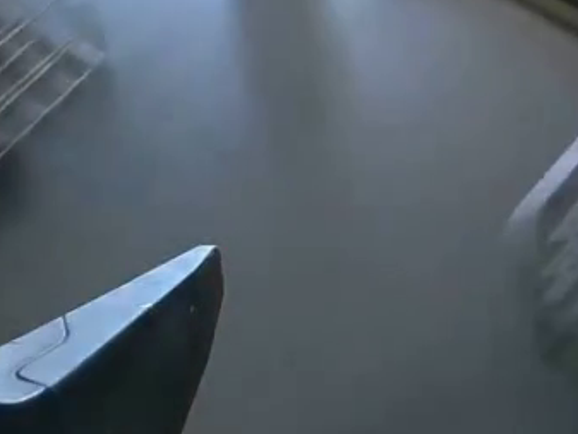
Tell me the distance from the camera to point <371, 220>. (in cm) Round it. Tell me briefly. Approximately 29 cm.
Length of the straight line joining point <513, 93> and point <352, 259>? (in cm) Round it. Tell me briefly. Roughly 14 cm.
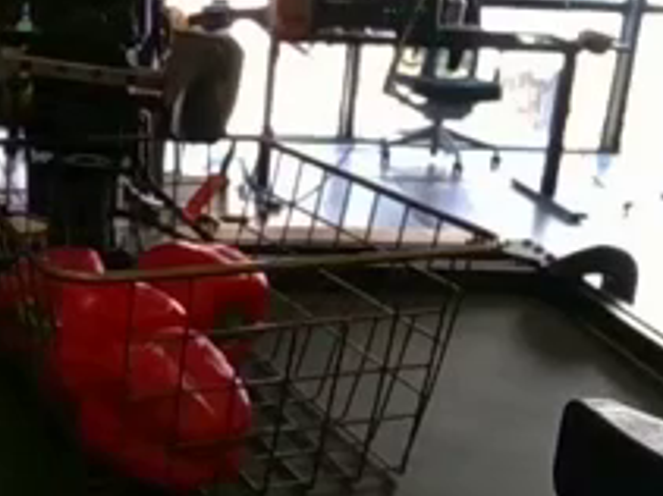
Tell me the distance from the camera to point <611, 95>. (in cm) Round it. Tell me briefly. Approximately 431 cm.
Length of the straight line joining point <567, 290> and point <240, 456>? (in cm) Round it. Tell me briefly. Roughly 37 cm.
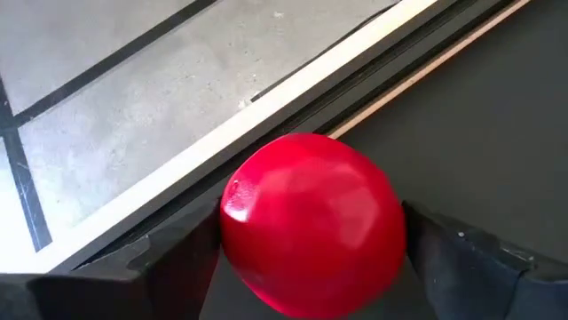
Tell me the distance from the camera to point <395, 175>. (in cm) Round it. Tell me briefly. Approximately 13 cm.
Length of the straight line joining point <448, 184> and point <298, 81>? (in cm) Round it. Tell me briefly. Roughly 8 cm.
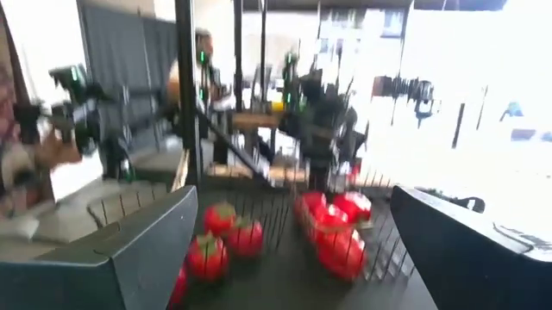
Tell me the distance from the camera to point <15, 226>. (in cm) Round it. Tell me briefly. Approximately 57 cm.
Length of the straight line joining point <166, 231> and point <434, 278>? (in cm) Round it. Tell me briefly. Roughly 8 cm.
